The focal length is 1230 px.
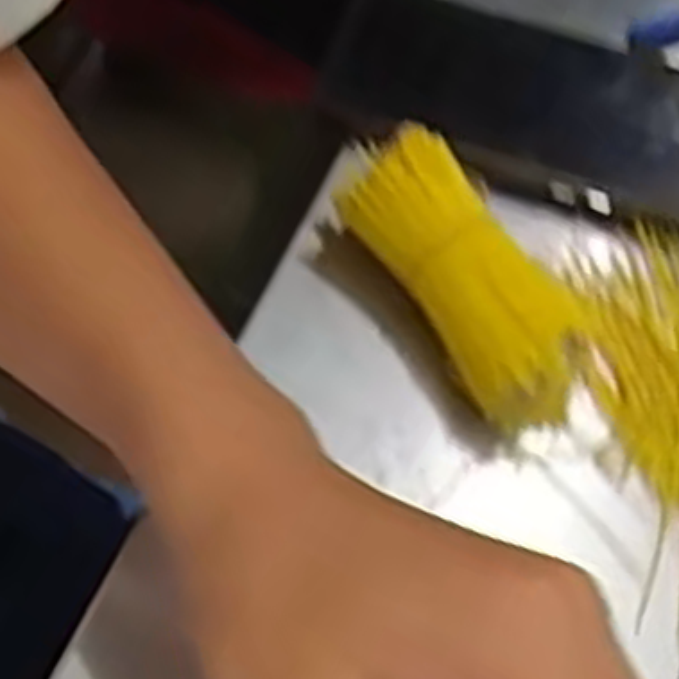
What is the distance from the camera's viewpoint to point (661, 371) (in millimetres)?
464

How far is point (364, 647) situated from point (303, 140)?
74.8cm

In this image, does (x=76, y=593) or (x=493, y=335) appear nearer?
(x=493, y=335)

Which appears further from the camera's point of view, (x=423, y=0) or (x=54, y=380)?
(x=423, y=0)

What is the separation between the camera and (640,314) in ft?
1.57

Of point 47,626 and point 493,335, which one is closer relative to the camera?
point 493,335

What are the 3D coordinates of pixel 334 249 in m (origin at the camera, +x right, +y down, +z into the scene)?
(-0.003, -0.036, 0.499)

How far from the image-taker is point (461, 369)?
44.5 centimetres

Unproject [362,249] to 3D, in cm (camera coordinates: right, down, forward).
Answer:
(0.9, -3.5, 47.9)

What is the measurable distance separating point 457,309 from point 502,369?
2.7 cm

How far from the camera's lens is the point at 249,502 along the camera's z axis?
0.29 meters

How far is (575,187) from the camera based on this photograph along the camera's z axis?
49.3 centimetres

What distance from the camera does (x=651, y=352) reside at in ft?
1.53

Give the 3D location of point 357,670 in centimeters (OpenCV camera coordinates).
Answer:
(0.4, 6.9, 25.8)

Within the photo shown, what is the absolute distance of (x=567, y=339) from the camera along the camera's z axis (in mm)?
424

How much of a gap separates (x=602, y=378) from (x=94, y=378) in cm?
21.0

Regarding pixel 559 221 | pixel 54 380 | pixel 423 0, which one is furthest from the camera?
pixel 423 0

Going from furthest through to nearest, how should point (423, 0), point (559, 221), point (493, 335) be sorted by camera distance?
point (423, 0) > point (559, 221) > point (493, 335)

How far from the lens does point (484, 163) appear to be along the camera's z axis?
501mm

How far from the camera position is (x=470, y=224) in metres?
0.44

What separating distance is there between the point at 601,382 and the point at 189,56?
1.974ft

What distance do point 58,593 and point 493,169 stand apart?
0.837 feet
